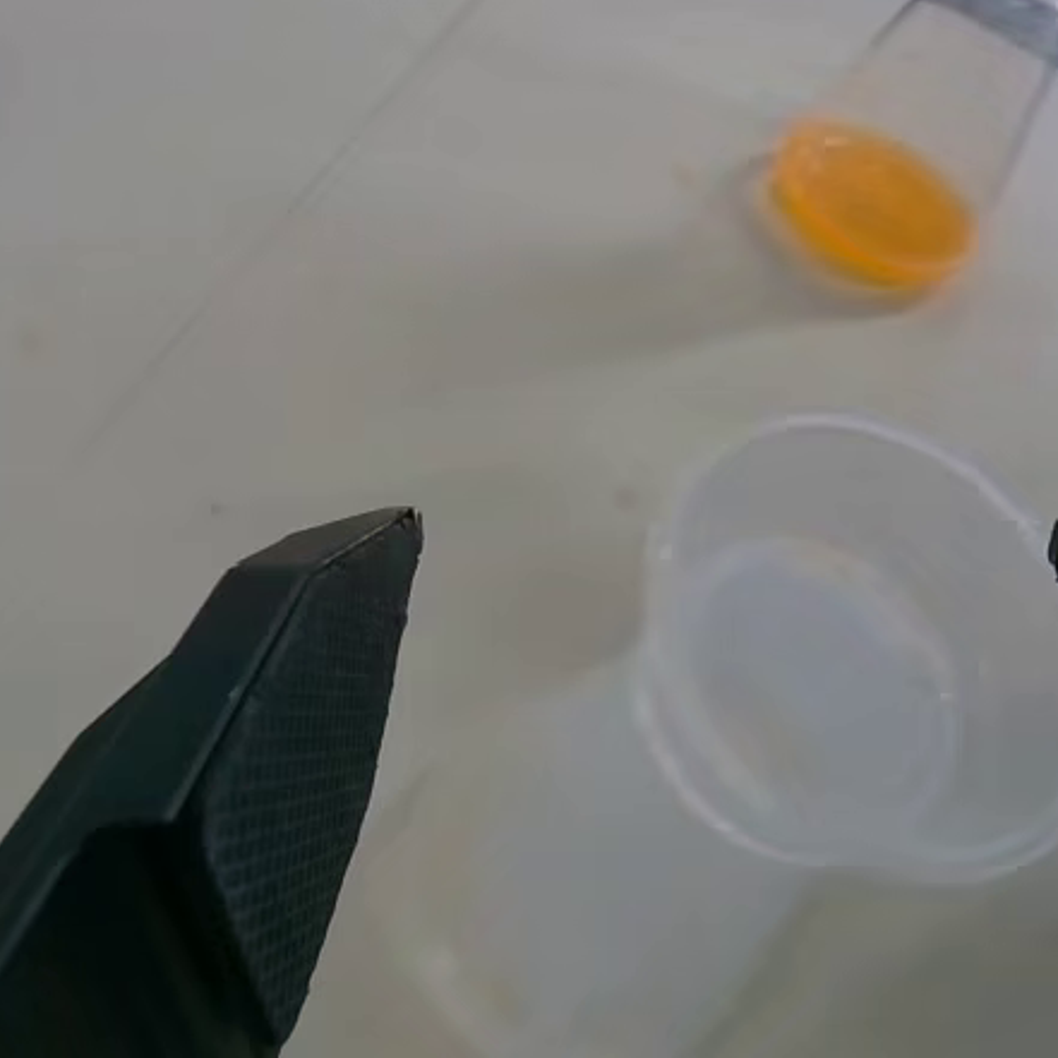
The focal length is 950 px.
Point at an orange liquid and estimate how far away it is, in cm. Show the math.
Position in the image: (898, 243)
Opposite edges: (780, 149), (957, 267)
Apparent span = √((957 - 780)² + (267 - 149)²) = 213 px
Actual span ≈ 9.1 cm
Distance from the camera = focal length × actual span / apparent span = 950 × 9.1 / 213 = 40.6 cm
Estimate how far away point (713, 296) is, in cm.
35.6
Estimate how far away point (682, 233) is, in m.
0.371
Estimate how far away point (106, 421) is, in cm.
24.7
